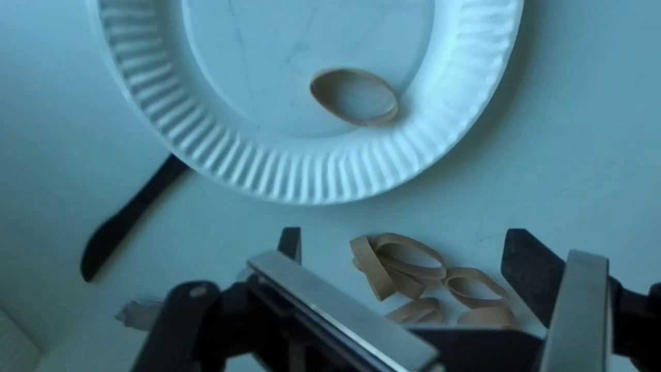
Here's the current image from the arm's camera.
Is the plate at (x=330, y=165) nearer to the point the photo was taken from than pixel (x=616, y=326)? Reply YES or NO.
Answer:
NO.
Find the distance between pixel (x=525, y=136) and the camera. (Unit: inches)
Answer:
Somewhere near 9in.
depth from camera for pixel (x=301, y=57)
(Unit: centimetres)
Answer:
It's 22cm away.
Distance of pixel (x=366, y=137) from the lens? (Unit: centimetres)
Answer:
Its depth is about 24cm.
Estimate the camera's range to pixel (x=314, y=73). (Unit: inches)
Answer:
Its depth is about 9in.
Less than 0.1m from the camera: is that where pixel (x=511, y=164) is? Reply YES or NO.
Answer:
NO.
